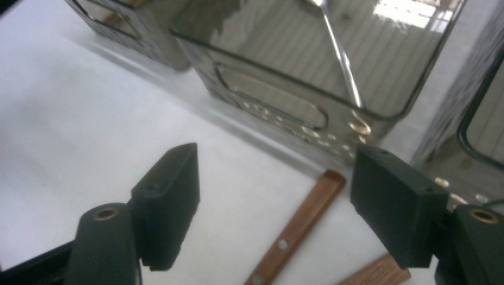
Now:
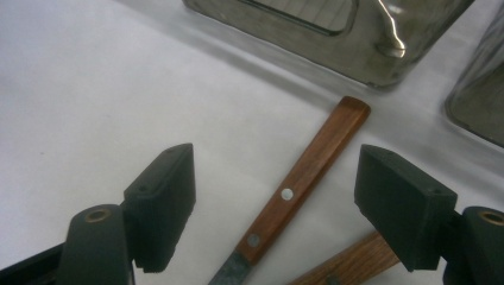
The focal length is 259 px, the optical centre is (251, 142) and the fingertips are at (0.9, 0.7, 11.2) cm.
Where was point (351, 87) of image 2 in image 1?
[333, 161]
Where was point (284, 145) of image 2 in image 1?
[282, 205]
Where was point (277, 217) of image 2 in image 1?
[275, 262]
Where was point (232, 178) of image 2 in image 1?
[241, 230]
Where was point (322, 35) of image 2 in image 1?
[309, 128]
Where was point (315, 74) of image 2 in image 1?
[307, 150]
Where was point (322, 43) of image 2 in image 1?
[309, 132]
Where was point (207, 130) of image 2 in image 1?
[223, 190]
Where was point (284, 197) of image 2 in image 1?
[281, 246]
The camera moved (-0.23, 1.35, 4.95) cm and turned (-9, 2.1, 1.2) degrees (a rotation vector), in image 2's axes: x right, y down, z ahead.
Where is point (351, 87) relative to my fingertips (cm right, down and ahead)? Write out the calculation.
Same point in image 1: (333, 161)
Lens distortion: small
Without the rotation = (333, 161) rotated by (9, -2.1, -1.2) degrees = (323, 119)
Shift in y = 119 - 87 = 32 px
Pixels from centre = 119 - 142 = -23 px
Depth = (focal length * move down - pixels from centre * move ahead) / shift = (259 * 1.35 - (-23) * 4.95) / 32 = (349.65 - (-113.85)) / 32 = 463.5 / 32 = 14.5 cm
Right of the camera = (x - centre x) * depth / focal length = (351 - 251) * 14.5 / 259 = 5.6 cm
Down from the camera = (y - centre y) * depth / focal length = (87 - 142) * 14.5 / 259 = -3.1 cm
Offset = (right, down, depth) - fingertips = (5.6, -3.1, 14.5) - (0.9, 0.7, 11.2) = (4.7, -3.8, 3.3) cm
Would the fingertips close on that exact spot? no
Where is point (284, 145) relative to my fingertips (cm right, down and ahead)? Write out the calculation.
Same point in image 1: (282, 205)
Lens distortion: small
Without the rotation = (282, 205) rotated by (9, -2.1, -1.2) degrees = (273, 162)
Shift in y = 162 - 145 = 17 px
Pixels from centre = 162 - 142 = 20 px
Depth = (focal length * move down - pixels from centre * move ahead) / shift = (259 * 1.35 - 20 * 4.95) / 17 = (349.65 - 99) / 17 = 250.65 / 17 = 14.7 cm
Right of the camera = (x - centre x) * depth / focal length = (284 - 251) * 14.7 / 259 = 1.9 cm
Down from the camera = (y - centre y) * depth / focal length = (145 - 142) * 14.7 / 259 = 0.2 cm
Offset = (right, down, depth) - fingertips = (1.9, 0.2, 14.7) - (0.9, 0.7, 11.2) = (1.0, -0.5, 3.5) cm
Would the fingertips close on that exact spot? no
